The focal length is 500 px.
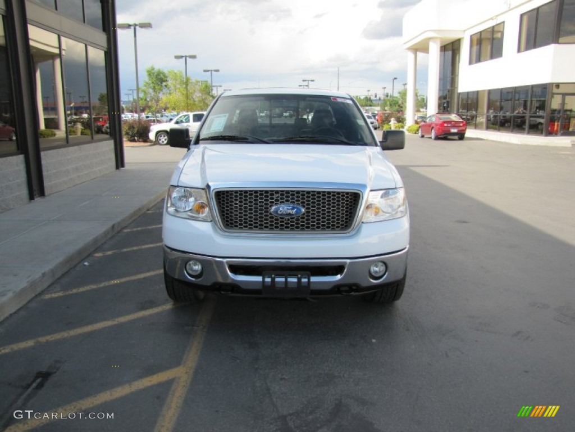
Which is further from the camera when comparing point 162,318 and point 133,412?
point 162,318

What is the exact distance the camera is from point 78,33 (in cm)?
1134

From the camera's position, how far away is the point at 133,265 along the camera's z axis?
5707mm

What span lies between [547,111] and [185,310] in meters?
25.4

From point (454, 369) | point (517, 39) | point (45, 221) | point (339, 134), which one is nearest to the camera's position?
point (454, 369)

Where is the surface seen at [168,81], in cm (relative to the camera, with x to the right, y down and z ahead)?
(-1294, -1460, 5494)

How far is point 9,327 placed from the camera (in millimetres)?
4094

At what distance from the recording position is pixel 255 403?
3035 millimetres

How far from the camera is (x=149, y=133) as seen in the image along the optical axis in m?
27.9

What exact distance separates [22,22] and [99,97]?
179 inches

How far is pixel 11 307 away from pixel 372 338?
3.08 m

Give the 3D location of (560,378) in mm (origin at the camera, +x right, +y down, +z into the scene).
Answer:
(1795, 1068, 3312)

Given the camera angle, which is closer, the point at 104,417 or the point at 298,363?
the point at 104,417

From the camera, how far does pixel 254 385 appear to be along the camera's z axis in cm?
324

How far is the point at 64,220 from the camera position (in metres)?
7.34

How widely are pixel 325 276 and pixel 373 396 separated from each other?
0.87 metres

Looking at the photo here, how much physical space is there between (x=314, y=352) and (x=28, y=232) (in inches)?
187

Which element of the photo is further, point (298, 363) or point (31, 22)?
point (31, 22)

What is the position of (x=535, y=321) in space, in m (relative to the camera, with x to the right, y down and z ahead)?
(2.08, 0.88, 4.23)

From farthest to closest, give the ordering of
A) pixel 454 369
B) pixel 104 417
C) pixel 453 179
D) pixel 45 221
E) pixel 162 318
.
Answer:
pixel 453 179, pixel 45 221, pixel 162 318, pixel 454 369, pixel 104 417

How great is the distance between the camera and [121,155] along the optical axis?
47.0 ft

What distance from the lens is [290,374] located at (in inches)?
133

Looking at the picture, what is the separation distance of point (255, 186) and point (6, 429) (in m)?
2.09
